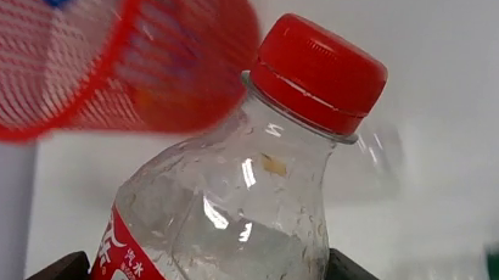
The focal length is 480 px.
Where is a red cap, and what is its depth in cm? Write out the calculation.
Location: (313, 73)
Endpoints: (262, 43), (370, 108)
Apparent span = √((370 - 262)² + (108 - 43)²) = 126 px
Physical span ≈ 3.1 cm
Distance = focal length · physical span / apparent span = 480 · 3.1 / 126 = 11.8 cm
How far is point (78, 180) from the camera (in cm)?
64.9
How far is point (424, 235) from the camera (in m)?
0.40
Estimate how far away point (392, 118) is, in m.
0.42
